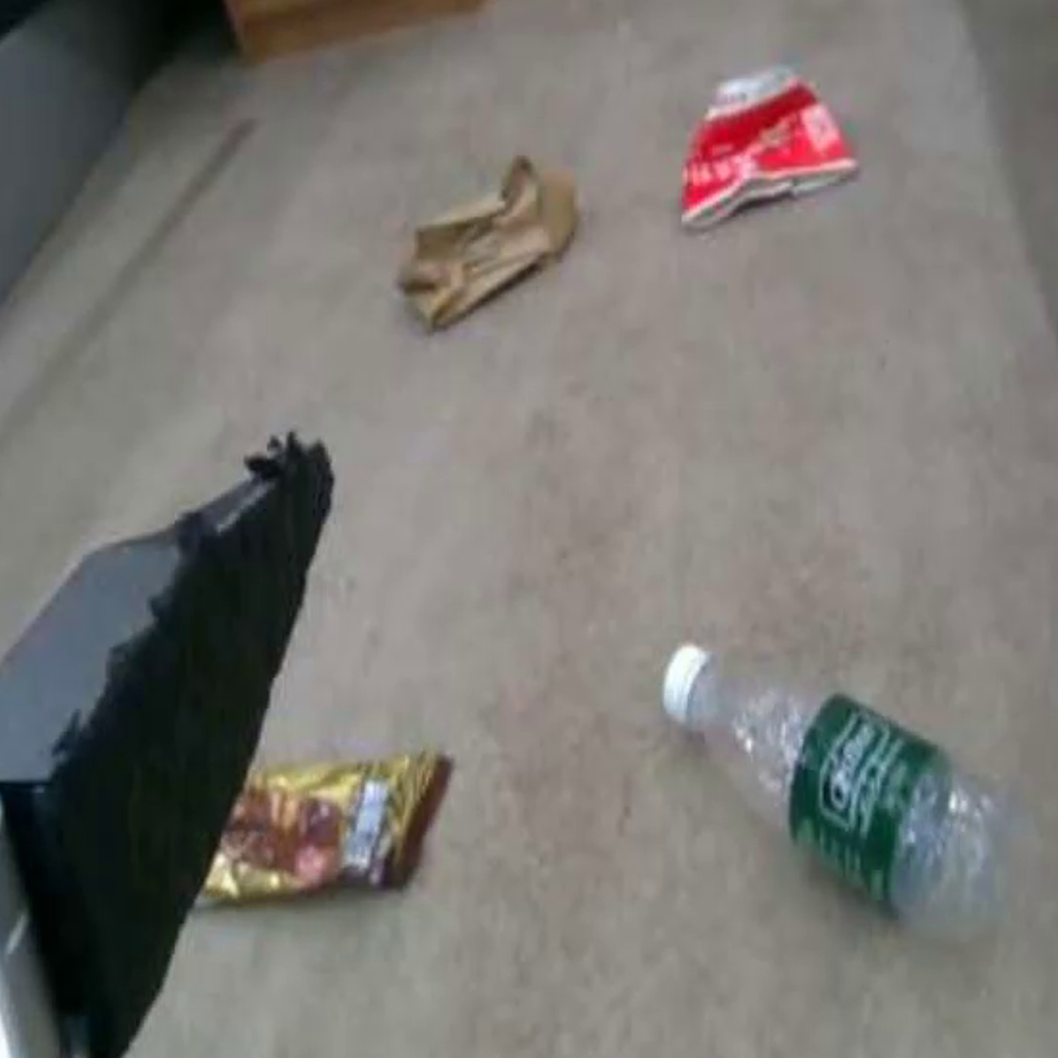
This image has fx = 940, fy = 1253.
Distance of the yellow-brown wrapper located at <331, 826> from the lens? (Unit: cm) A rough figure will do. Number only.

53

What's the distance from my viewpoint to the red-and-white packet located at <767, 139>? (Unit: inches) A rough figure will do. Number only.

35

